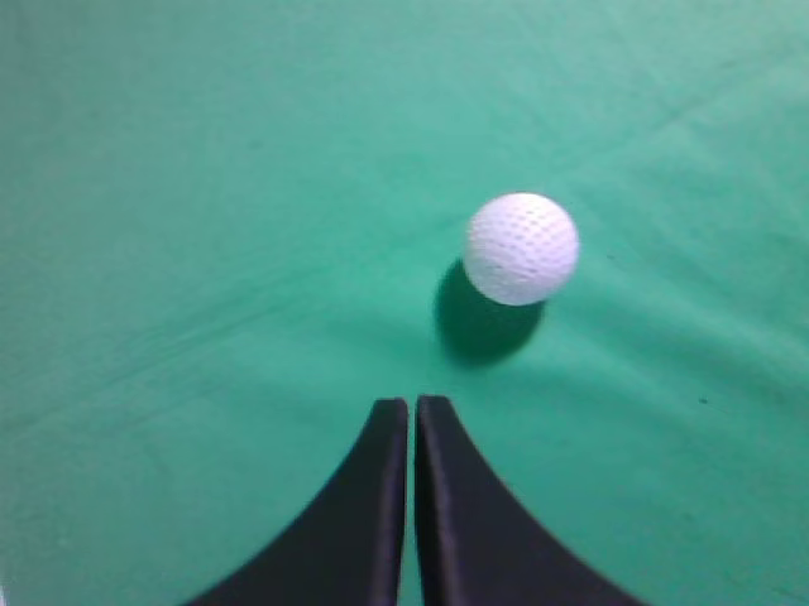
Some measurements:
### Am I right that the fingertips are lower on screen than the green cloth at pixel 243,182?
Yes.

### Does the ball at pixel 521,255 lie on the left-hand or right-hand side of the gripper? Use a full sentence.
To center on the ball at pixel 521,255, the arm must translate right.

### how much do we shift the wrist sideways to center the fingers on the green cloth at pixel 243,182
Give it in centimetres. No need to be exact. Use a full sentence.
The arm's lateral step to align the jaws with the green cloth at pixel 243,182 is 7 centimetres to the left.

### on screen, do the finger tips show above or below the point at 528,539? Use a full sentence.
The finger tips appear above the point at 528,539 in the image.

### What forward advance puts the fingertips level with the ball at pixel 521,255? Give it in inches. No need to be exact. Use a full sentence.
The approach depth from the fingertips to the ball at pixel 521,255 is about 4 inches.

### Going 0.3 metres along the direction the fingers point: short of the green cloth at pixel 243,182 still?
no

